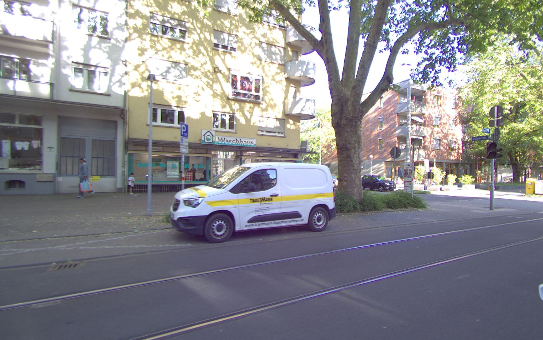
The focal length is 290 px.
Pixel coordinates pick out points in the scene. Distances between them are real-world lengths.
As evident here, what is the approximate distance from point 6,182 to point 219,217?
49.3 feet

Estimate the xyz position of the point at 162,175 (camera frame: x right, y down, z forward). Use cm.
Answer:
(-708, 34, 1882)

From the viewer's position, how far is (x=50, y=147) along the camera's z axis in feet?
50.8

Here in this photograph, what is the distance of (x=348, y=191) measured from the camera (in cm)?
1118

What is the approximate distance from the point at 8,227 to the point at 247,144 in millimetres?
14090

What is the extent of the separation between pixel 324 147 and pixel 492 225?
149 feet

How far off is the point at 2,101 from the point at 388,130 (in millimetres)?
39830

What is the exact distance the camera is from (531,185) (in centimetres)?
2282

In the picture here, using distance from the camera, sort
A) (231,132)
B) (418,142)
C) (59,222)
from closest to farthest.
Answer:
(59,222), (231,132), (418,142)

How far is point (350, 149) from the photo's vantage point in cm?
1113

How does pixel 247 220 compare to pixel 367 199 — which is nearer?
pixel 247 220

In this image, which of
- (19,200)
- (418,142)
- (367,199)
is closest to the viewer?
(367,199)

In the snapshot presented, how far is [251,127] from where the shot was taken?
21267 millimetres

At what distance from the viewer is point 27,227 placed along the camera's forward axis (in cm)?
758

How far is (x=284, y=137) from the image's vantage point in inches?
890

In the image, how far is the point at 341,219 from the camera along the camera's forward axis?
30.9ft

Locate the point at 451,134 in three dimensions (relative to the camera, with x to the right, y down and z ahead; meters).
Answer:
(26.97, -5.16, 42.72)

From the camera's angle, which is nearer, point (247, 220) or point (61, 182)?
point (247, 220)

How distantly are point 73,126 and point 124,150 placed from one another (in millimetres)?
2864

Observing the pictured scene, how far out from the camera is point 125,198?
14.0m

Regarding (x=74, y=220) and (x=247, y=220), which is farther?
(x=74, y=220)

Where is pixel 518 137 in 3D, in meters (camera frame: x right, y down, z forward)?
(33.48, -4.25, 38.46)

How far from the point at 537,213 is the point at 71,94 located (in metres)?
23.0
